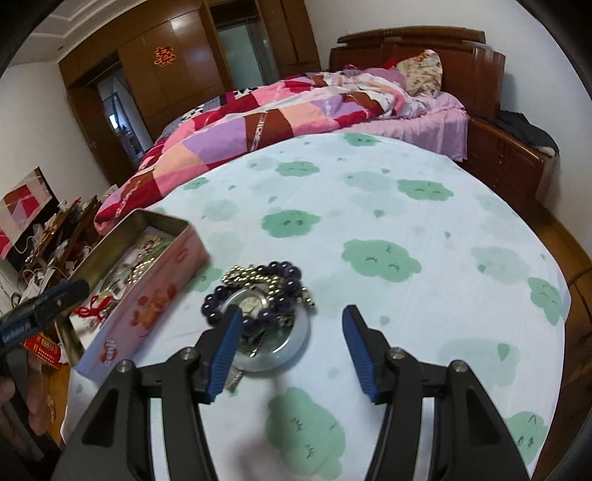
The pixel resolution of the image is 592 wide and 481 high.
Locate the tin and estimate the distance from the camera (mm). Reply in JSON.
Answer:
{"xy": [148, 296], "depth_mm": 181}

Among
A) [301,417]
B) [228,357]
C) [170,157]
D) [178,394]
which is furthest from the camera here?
[170,157]

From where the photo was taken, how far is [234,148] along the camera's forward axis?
76.1 cm

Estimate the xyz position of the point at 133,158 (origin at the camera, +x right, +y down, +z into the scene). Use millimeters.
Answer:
(-2880, -1734, 3189)

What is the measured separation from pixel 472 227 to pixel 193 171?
832 millimetres

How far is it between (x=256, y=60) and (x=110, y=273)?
13.493ft

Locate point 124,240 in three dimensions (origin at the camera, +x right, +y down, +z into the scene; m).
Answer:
(-0.244, -0.018, 0.273)

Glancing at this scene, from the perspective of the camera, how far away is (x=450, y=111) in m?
0.834

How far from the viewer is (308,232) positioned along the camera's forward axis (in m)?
0.229

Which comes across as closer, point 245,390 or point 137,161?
point 245,390

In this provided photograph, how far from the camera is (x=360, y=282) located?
0.177m

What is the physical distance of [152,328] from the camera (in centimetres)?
18.9

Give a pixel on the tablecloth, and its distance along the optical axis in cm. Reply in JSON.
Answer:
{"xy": [370, 207], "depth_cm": 23.2}

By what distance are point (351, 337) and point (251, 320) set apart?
71 mm

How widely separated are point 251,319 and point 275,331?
19 mm

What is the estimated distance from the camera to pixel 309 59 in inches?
94.48

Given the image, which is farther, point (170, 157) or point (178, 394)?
point (170, 157)

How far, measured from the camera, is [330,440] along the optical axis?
0.330ft

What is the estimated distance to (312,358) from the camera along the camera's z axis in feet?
0.472
